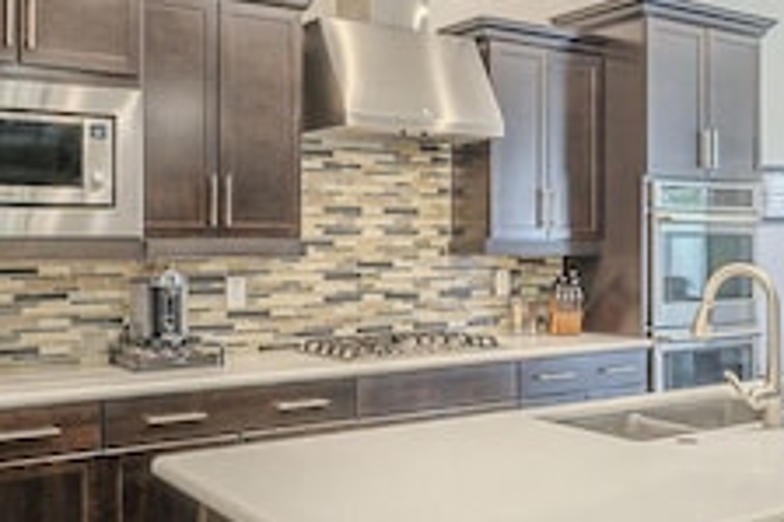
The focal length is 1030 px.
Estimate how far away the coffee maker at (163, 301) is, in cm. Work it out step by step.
Edge pixels: (161, 268), (161, 345)
Physical span ≈ 28.4 cm
Span in the image = 345 − 268 = 77 px
Depth = focal length × physical span / span in the image = 1030 × 28.4 / 77 = 379.9 cm
